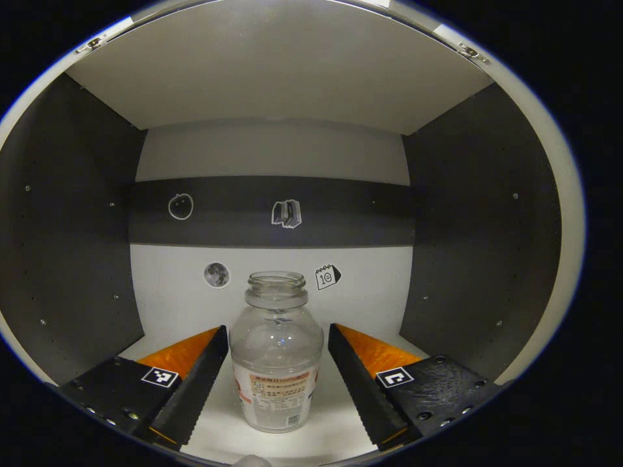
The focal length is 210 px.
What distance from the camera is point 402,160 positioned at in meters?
0.340

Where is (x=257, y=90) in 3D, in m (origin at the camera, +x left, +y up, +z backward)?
(0.062, 0.214, -0.206)

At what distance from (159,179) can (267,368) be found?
0.316 metres

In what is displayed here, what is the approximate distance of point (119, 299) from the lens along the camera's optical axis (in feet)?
0.644

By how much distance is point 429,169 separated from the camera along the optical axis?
0.286 m

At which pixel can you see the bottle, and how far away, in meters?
(276, 353), 0.106 meters

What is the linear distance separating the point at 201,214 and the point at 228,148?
0.391 feet

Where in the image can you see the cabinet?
[60, 246]

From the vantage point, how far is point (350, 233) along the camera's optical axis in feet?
1.036

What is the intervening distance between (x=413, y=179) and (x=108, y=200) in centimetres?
48.6

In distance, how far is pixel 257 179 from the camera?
0.284 meters

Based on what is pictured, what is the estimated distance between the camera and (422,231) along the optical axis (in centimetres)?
31.7

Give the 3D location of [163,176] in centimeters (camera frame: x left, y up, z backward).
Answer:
(22.2, 10.3, -25.2)

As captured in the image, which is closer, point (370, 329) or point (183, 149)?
point (183, 149)

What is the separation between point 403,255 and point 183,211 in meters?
0.362

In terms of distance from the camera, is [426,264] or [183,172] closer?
[183,172]

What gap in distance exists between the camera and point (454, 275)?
0.237 m

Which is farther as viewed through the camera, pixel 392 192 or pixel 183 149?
pixel 392 192

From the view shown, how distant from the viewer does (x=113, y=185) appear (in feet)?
0.621
